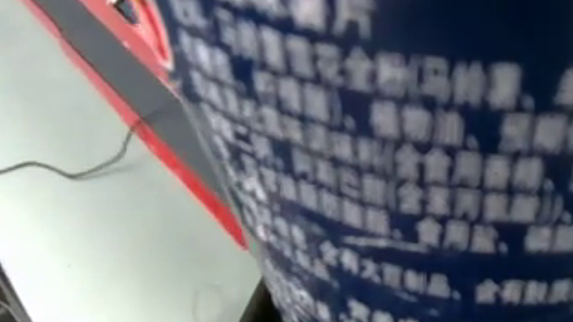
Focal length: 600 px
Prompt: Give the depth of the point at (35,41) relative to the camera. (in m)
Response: 1.80 metres

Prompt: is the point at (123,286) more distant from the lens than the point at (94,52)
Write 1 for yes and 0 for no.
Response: 0

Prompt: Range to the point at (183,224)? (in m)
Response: 1.39 metres

